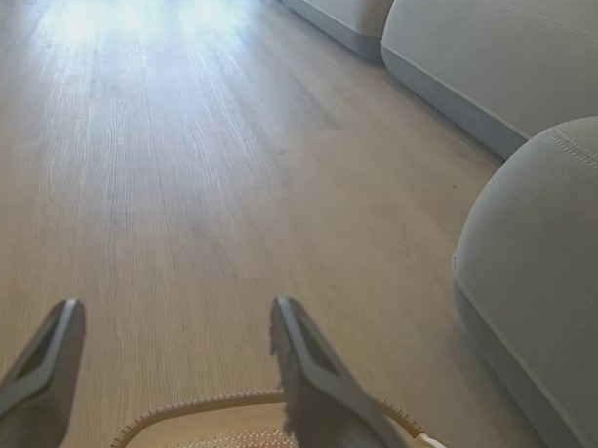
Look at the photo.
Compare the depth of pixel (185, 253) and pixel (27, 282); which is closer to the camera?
The nearer to the camera, of pixel (185, 253) and pixel (27, 282), is pixel (27, 282).

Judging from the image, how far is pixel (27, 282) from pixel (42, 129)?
Pixel (27, 282) and pixel (42, 129) are 25 inches apart.

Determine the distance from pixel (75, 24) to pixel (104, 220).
The distance separating pixel (75, 24) and pixel (104, 220) is roughly 62 inches.

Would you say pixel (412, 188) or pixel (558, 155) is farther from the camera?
Comparing pixel (558, 155) and pixel (412, 188), the more distant object is pixel (412, 188).

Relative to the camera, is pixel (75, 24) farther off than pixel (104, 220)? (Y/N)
Y

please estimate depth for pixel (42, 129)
The distance between the lens and pixel (42, 129) is 47 inches.

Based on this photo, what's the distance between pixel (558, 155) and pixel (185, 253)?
A string stretched from pixel (558, 155) to pixel (185, 253) would measure 22 inches.

